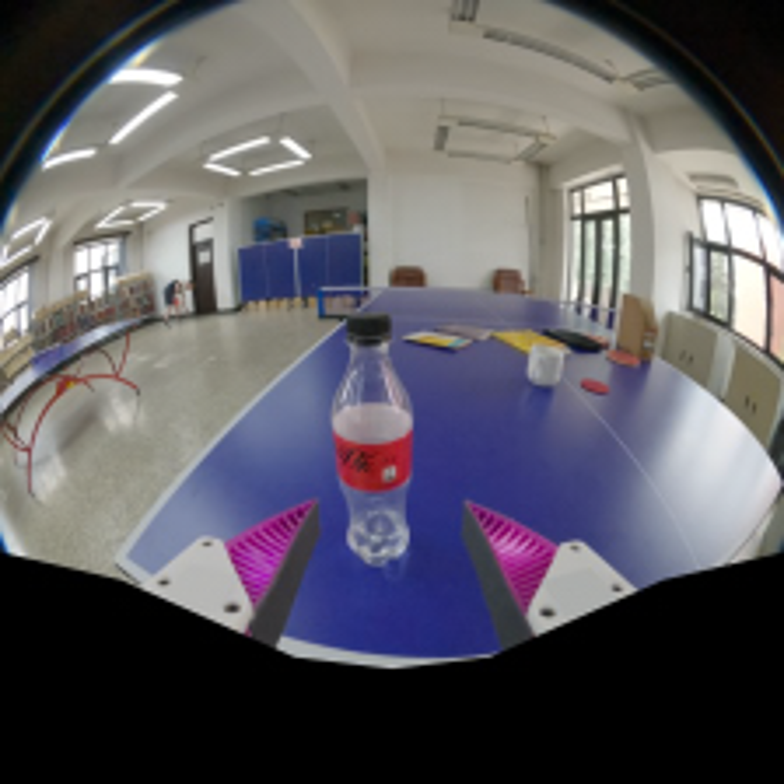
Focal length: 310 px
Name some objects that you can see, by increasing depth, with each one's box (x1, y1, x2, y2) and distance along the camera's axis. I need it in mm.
- plastic bottle: [332, 315, 413, 567], 212 mm
- white cup: [528, 343, 564, 385], 672 mm
- red round coaster: [581, 378, 609, 396], 698 mm
- cardboard box: [616, 294, 658, 360], 960 mm
- colorful magazine: [402, 332, 472, 350], 1036 mm
- yellow paper: [494, 329, 570, 354], 1089 mm
- black pouch: [542, 329, 602, 354], 1136 mm
- brown chair: [494, 270, 528, 294], 5888 mm
- brown chair: [388, 266, 427, 287], 5945 mm
- blue folding partition: [238, 231, 364, 301], 6355 mm

